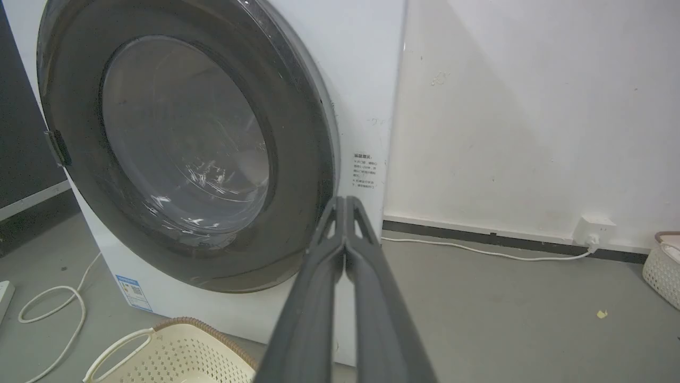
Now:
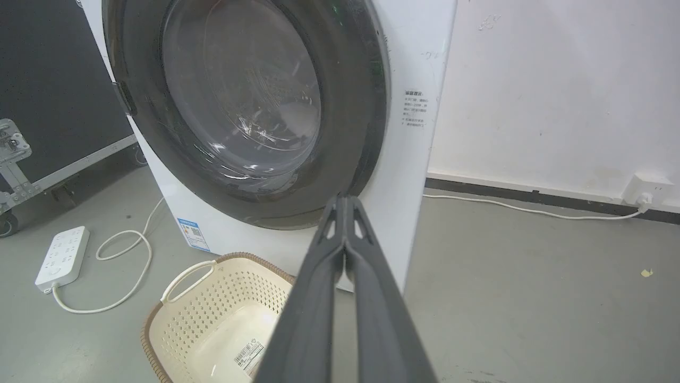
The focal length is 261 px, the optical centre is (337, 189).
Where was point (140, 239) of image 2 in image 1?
[73, 297]
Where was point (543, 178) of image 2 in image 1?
[498, 221]
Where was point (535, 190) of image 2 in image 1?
[493, 233]
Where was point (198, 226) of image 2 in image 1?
[139, 284]
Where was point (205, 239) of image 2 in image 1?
[147, 299]
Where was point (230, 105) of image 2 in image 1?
[177, 157]
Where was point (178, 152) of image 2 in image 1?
[115, 206]
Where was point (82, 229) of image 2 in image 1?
[6, 284]
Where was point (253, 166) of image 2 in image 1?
[198, 221]
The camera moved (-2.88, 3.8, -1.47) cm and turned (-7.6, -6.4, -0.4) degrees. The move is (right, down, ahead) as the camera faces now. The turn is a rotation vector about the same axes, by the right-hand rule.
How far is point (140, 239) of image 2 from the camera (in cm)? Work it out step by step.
Match in image 1: (73, 297)
Lens distortion: too large to triangulate
Estimated depth ≈ 83.6 cm
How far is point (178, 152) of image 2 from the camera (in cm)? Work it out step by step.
Match in image 1: (115, 206)
Lens distortion: too large to triangulate
Estimated depth ≈ 49.7 cm
